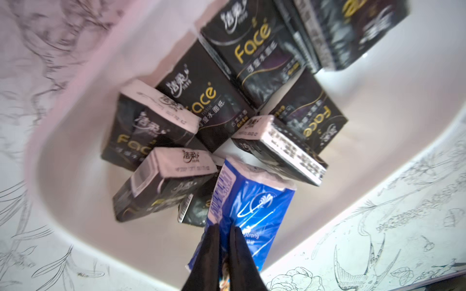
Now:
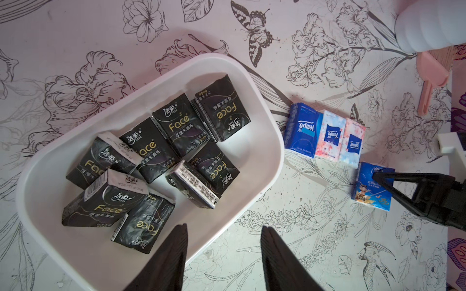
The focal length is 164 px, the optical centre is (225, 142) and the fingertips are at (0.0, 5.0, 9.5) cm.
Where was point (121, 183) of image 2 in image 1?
[179, 168]
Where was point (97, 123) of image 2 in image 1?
[109, 65]
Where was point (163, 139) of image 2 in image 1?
[225, 78]
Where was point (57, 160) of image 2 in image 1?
[73, 137]
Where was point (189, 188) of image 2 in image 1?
[283, 161]
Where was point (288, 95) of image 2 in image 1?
out of view
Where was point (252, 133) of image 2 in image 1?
[380, 47]
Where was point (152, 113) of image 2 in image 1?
[200, 30]
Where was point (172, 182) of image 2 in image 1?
[246, 147]
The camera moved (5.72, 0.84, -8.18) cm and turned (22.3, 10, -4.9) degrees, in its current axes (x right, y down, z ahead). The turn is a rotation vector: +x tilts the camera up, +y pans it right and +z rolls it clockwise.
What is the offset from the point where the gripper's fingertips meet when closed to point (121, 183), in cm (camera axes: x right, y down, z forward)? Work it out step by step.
Same point in image 1: (179, 168)
Lens distortion: small
Without the rotation = (179, 168) rotated by (-22.3, -10, 4.9) degrees = (130, 240)
Disparity in y = 240 - 183 = 57 px
Pixels from centre = 240 - 142 = 98 px
Depth = (focal length * move down - pixels from centre * move ahead) / disparity = (164 * 0.84 - 98 * (-8.18)) / 57 = (137.76 - (-801.64)) / 57 = 939.4 / 57 = 16.5 cm
Right of the camera ≈ -10.4 cm
Down from the camera ≈ 3.8 cm
Offset = (right, down, depth) - fingertips = (-10.4, 3.8, 16.5) - (0.0, 5.0, 9.5) = (-10.4, -1.2, 7.0) cm
Would the fingertips close on that exact spot? no
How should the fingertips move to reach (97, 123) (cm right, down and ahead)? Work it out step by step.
Same point in image 1: (109, 65)
Lens distortion: small
Without the rotation = (109, 65) rotated by (-22.3, -10, 4.9) degrees = (82, 118)
Disparity in x = 82 - 97 = -15 px
Pixels from centre = 82 - 225 = -143 px
Depth = (focal length * move right - pixels from centre * move ahead) / disparity = (164 * 5.72 - (-143) * (-8.18)) / (-15) = (938.08 - 1169.74) / (-15) = -231.66 / (-15) = 15.4 cm
Right of the camera = (x - centre x) * depth / focal length = (97 - 225) * 15.4 / 164 = -12.0 cm
Down from the camera = (y - centre y) * depth / focal length = (123 - 142) * 15.4 / 164 = -1.8 cm
Offset = (right, down, depth) - fingertips = (-12.0, -1.8, 15.4) - (0.0, 5.0, 9.5) = (-12.0, -6.8, 5.9) cm
Would the fingertips close on that exact spot? no
